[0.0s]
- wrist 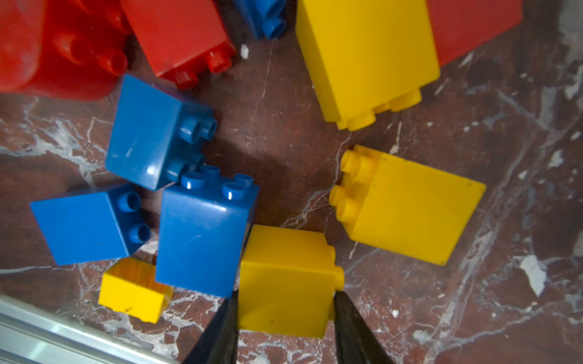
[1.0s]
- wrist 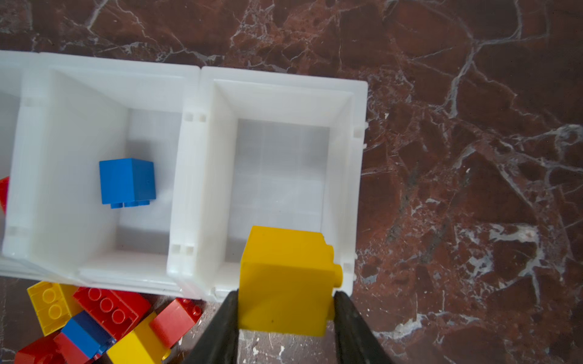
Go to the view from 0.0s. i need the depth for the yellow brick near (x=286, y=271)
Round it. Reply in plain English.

It's roughly 0.08 metres from the lens.

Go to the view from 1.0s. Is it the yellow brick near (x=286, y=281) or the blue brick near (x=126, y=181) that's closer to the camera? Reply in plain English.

The yellow brick is closer to the camera.

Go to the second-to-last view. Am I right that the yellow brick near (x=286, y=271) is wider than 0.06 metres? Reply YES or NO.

NO

